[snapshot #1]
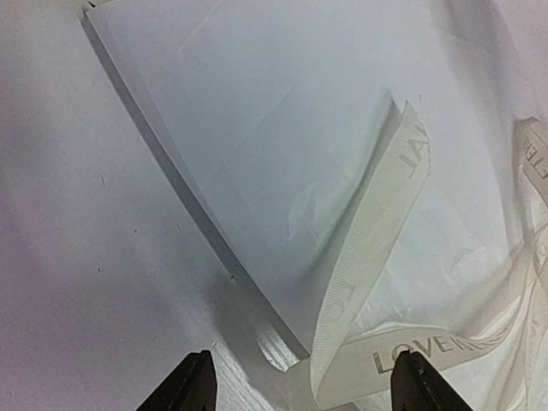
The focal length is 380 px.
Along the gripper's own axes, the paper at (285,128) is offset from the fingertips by 9 millimetres to the left, 43 millimetres up and 72 millimetres forward.
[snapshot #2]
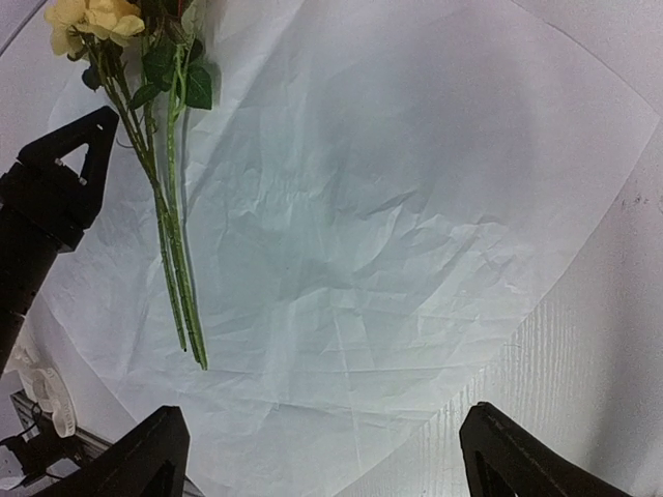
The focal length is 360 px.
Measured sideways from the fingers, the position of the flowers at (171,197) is 135 millimetres to the left.
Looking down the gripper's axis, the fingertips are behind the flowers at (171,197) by 219 millimetres.
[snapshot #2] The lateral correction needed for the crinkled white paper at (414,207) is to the right.
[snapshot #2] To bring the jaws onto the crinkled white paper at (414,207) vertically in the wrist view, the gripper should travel 12 millimetres up.
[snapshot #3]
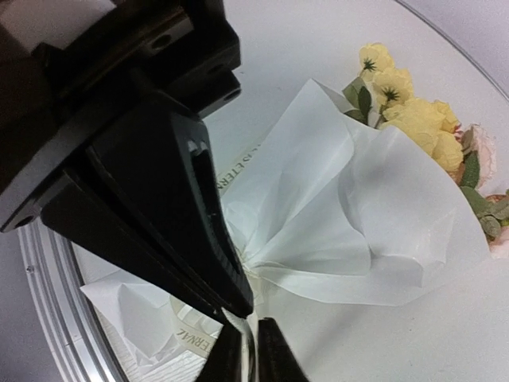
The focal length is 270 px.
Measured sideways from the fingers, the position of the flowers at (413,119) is 149 millimetres to the right.
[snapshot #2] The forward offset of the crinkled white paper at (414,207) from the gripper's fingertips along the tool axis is 151 millimetres.
